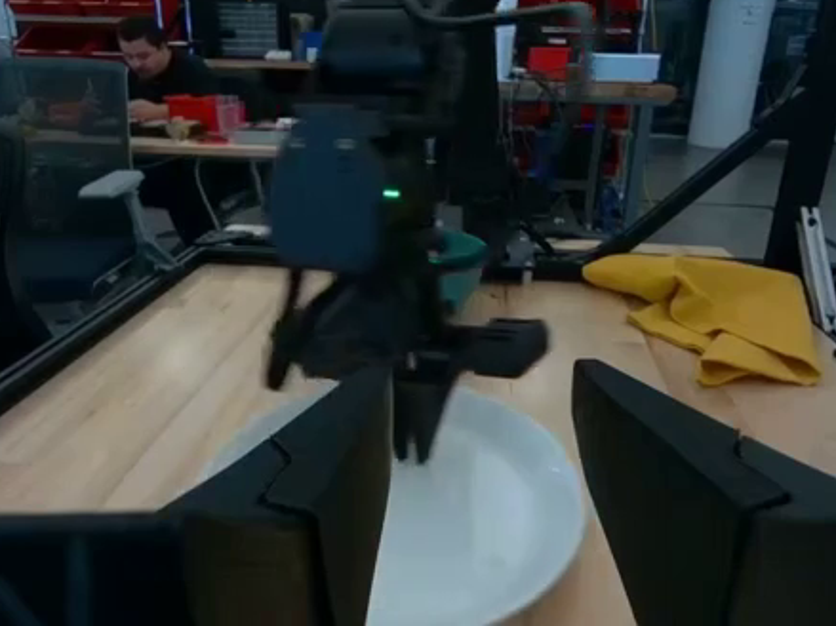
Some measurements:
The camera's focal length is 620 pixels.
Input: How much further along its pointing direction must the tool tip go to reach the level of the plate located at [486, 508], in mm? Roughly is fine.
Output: 218 millimeters
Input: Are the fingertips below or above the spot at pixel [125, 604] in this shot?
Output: Above
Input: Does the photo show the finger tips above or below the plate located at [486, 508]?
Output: Above
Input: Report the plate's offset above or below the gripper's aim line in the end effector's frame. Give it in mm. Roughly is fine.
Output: Down: 204 millimeters
